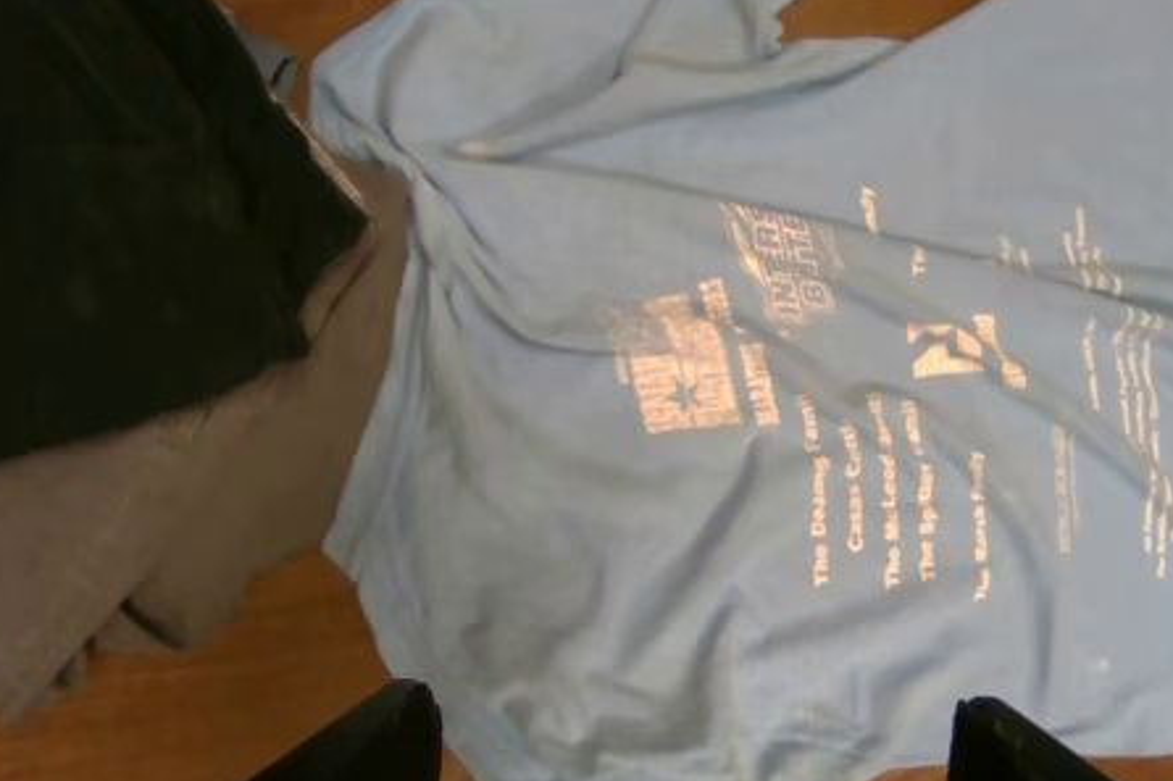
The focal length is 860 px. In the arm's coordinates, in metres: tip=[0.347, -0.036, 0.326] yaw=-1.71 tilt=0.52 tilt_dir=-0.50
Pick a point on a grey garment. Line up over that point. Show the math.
Grey garment: at (93, 545)
Going straight down, the gripper lands at: (565, 510)
Offset right in the image ≈ -0.172 m
Offset up in the image ≈ -0.005 m
Image right, in the arm's axes = (cos(yaw), sin(yaw)) = (cos(-1.71), sin(-1.71)) = (-0.139, -0.990)
Image up, in the arm's axes = (-sin(yaw), cos(yaw)) = (0.990, -0.139)
Move = offset right × image right + offset up × image up = -0.172 × (-0.139, -0.990) + (-0.005) × (0.990, -0.139) = (0.019, 0.171) m
Target = tip + move = (0.347, -0.036) + (0.019, 0.171) = (0.366, 0.135) m
Distance to move = √(0.019² + 0.171²) = 0.172 m
Lined up already (within 0.02 m)? 0.172 ≥ 0.02, so no
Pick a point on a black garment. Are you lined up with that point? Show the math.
Black garment: at (103, 227)
Going straight down, the gripper lands at: (565, 510)
Offset right in the image ≈ -0.149 m
Offset up in the image ≈ 0.099 m
Image right, in the arm's axes = (cos(yaw), sin(yaw)) = (cos(-1.71), sin(-1.71)) = (-0.139, -0.990)
Image up, in the arm's axes = (-sin(yaw), cos(yaw)) = (0.990, -0.139)
Move = offset right × image right + offset up × image up = -0.149 × (-0.139, -0.990) + 0.099 × (0.990, -0.139) = (0.119, 0.134) m
Target = tip + move = (0.347, -0.036) + (0.119, 0.134) = (0.466, 0.098) m
Distance to move = √(0.119² + 0.134²) = 0.179 m
Lined up (within 0.02 m)? 0.179 ≥ 0.02, so no
